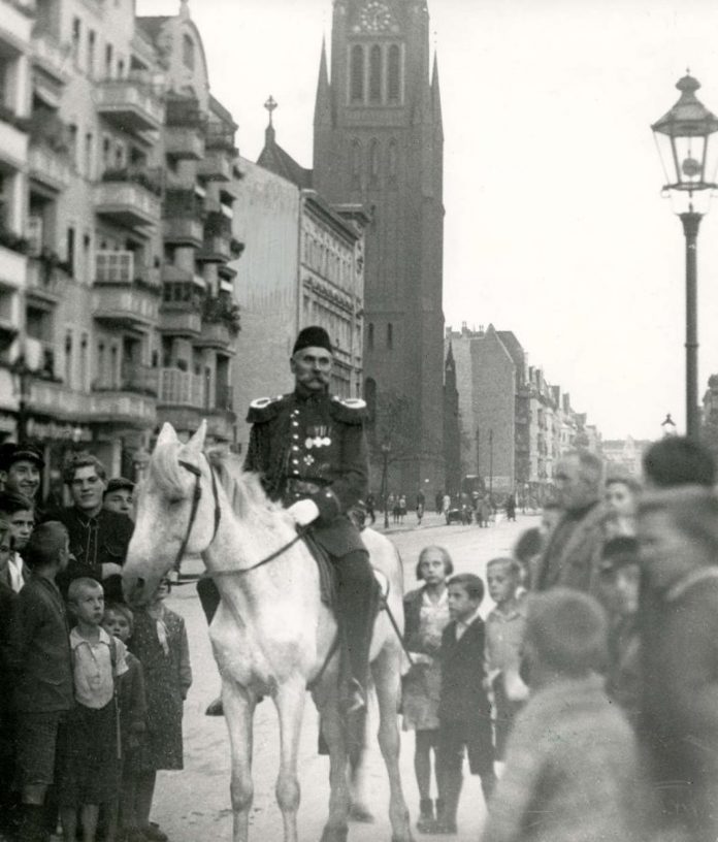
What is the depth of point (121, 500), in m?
7.398
